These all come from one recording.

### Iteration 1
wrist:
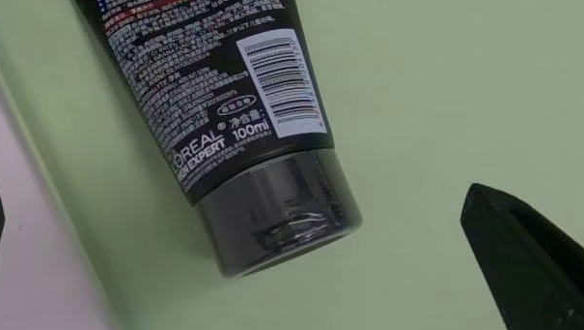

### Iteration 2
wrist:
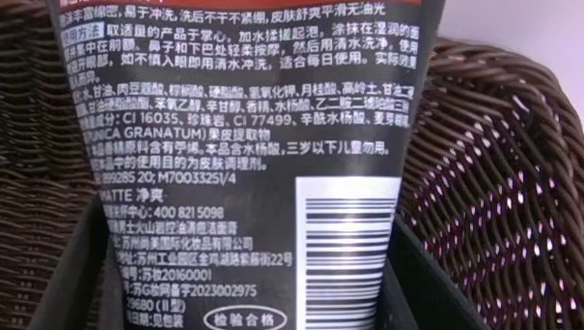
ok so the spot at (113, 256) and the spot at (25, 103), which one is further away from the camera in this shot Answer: the spot at (25, 103)
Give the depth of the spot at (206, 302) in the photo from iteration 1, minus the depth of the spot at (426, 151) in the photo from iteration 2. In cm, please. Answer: -7.0 centimeters
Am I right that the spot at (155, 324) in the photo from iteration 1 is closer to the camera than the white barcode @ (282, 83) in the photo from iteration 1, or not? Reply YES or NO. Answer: NO
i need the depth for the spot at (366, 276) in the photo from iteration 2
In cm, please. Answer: 10.7 centimeters
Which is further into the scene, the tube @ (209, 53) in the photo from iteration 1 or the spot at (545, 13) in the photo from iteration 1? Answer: the spot at (545, 13) in the photo from iteration 1
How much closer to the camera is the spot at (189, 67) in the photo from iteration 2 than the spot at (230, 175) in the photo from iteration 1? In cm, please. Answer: 8.6 centimeters
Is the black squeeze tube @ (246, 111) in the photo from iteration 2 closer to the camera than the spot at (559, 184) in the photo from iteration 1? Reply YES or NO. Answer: YES
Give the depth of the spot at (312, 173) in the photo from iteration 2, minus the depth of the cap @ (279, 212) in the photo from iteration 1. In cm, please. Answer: -8.2 centimeters
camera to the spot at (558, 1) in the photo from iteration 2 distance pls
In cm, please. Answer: 25.7 centimeters
